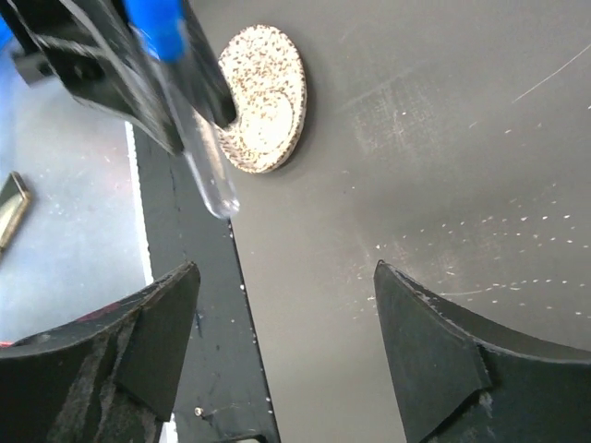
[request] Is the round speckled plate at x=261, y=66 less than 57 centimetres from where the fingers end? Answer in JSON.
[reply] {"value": true}
